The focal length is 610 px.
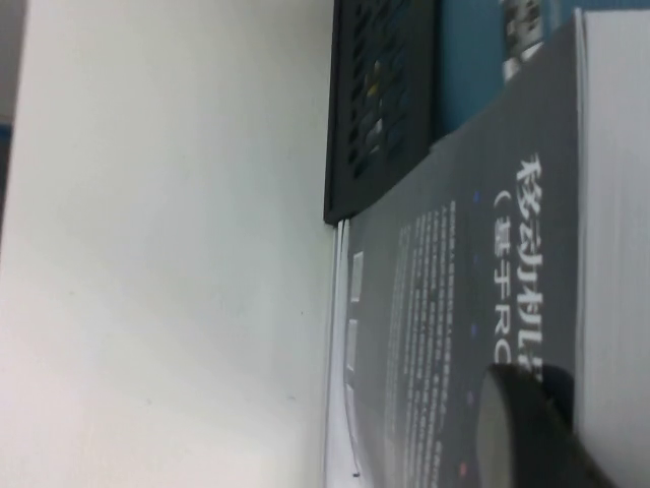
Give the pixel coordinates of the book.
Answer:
[456,305]

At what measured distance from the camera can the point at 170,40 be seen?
38.8 centimetres

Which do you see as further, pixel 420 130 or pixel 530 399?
pixel 420 130

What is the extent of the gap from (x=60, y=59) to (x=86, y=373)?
7.07 inches

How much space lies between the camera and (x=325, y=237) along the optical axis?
0.41 meters

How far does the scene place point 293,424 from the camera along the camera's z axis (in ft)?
1.24

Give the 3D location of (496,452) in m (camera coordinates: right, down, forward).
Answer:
(0.028, 0.032, 0.100)

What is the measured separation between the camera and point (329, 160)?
404mm

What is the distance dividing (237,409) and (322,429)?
57mm

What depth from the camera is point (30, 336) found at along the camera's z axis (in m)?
0.32

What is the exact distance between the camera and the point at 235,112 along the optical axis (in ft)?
1.31

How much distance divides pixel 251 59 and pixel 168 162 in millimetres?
95

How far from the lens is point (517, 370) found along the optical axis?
0.11m

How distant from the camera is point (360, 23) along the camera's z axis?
0.39 metres

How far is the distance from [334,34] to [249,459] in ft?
0.93

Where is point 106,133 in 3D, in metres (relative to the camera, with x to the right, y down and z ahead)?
(-0.125, -0.069, 0.360)

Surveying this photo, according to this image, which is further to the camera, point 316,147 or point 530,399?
point 316,147
